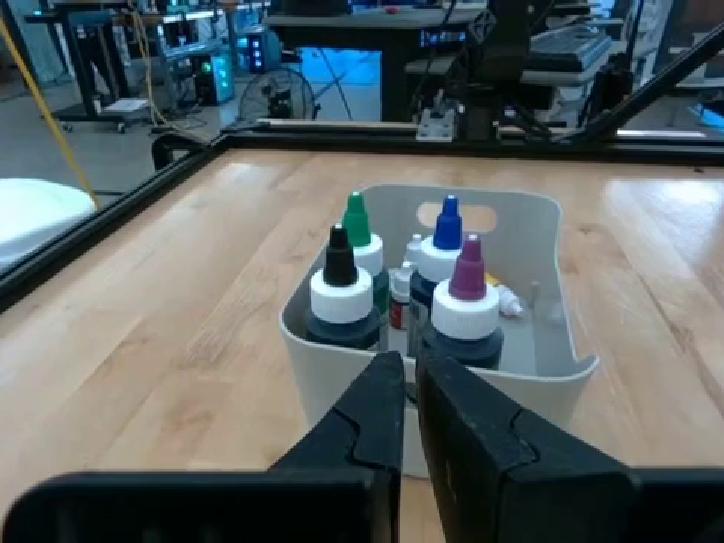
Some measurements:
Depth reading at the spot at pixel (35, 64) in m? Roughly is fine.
It's roughly 4.2 meters from the lens.

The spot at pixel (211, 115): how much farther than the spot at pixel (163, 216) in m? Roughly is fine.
Close to 3.1 meters.

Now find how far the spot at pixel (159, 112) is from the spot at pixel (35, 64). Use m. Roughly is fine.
They're about 1.7 meters apart.

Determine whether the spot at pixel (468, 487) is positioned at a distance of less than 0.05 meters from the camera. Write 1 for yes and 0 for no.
0

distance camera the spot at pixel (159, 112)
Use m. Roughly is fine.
Roughly 3.5 meters from the viewpoint.

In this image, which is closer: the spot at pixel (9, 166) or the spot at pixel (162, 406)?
The spot at pixel (162, 406) is closer.

